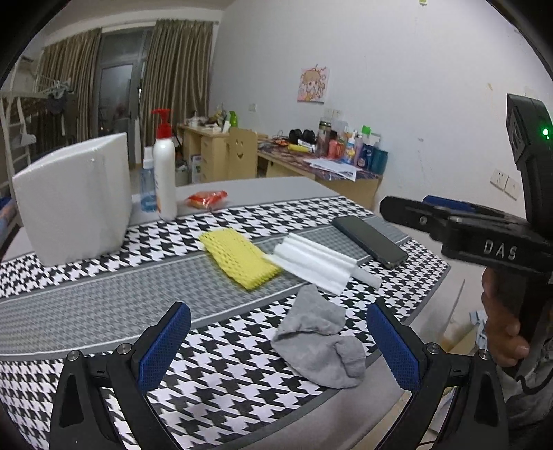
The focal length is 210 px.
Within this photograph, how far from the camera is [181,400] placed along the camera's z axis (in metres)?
0.126

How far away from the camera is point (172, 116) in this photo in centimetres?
279.3

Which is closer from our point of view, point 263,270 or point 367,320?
point 367,320

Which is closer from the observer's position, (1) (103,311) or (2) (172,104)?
(1) (103,311)

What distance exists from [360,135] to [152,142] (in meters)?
3.224

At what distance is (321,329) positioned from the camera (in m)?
0.198

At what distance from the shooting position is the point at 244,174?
1.199m

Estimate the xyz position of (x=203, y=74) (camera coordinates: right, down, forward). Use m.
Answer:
(-1.265, -2.824, 2.645)

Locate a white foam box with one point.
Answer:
(74,199)

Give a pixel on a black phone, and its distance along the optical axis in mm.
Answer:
(370, 241), 368 mm

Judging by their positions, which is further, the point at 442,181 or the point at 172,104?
the point at 172,104

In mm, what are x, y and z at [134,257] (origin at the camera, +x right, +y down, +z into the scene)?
(-207, 24, 257)

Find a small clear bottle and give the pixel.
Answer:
(148, 185)

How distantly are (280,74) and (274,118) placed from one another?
1.465 feet

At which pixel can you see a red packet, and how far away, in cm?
[207,199], 39.8 cm

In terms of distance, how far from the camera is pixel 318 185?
649mm

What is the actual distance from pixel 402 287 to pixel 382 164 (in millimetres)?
991

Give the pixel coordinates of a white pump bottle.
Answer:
[164,173]

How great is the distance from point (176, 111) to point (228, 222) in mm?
3599

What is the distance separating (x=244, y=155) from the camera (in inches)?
44.86

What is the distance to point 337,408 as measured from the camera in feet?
0.453

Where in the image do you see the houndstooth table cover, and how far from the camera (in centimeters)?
(221, 381), 15.1 centimeters

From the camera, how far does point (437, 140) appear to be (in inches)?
29.93
